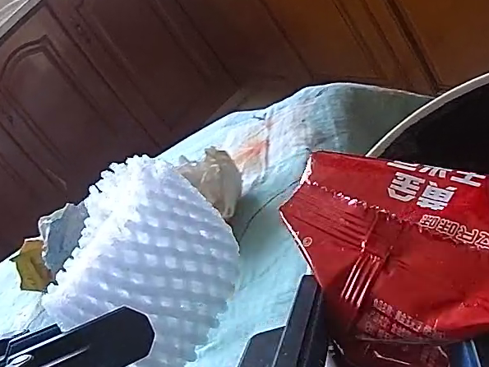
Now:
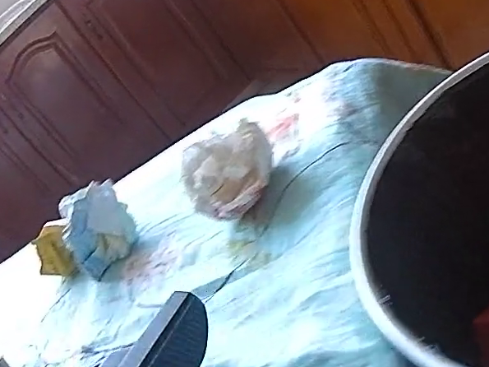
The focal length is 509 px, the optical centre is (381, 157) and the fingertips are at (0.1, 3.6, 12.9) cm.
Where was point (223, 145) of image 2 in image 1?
[192, 173]
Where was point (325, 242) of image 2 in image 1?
[285, 277]
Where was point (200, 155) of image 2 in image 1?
[170, 180]
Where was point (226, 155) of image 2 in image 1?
[195, 183]
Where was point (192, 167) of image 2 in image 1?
[161, 191]
